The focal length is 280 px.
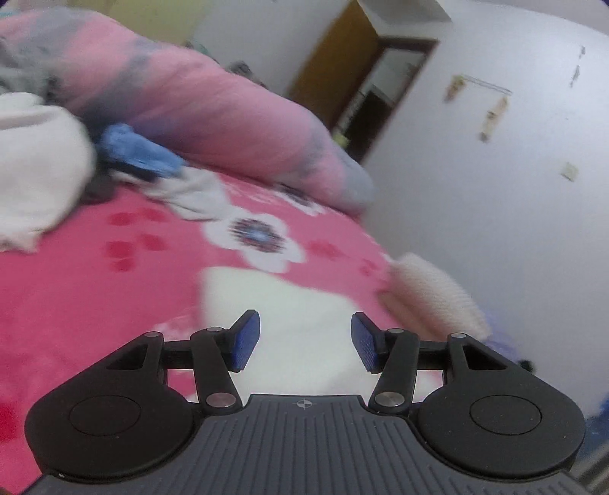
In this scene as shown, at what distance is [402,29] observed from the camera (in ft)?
6.843

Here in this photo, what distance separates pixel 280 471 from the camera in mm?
39

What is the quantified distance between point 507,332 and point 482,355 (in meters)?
1.501

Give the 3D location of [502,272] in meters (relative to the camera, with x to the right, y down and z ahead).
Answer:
(1.037, 0.112, 1.243)

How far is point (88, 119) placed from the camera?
446 millimetres

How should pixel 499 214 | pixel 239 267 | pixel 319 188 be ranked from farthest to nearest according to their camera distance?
pixel 499 214
pixel 319 188
pixel 239 267

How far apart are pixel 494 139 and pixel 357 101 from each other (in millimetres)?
1805

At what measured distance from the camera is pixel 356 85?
259.6 centimetres

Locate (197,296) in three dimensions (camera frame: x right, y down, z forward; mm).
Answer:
(-146, 61, 367)

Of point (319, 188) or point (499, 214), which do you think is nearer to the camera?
point (319, 188)

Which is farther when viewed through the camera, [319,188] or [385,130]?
[385,130]

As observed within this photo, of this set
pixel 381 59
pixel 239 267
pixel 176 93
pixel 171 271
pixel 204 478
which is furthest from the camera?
pixel 381 59

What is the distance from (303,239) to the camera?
29.05 inches

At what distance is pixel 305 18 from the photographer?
197.5 centimetres

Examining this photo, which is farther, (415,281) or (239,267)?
(415,281)

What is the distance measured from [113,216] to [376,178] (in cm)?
197.9

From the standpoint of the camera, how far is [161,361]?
0.250ft

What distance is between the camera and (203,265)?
1.419 feet

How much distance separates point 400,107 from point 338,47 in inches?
31.70

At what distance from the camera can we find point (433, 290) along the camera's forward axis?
22.55 inches

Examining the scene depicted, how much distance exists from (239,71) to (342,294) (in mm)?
2321

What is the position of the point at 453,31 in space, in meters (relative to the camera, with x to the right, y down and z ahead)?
(1.240, -1.835, 1.607)

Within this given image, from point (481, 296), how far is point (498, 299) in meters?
0.103
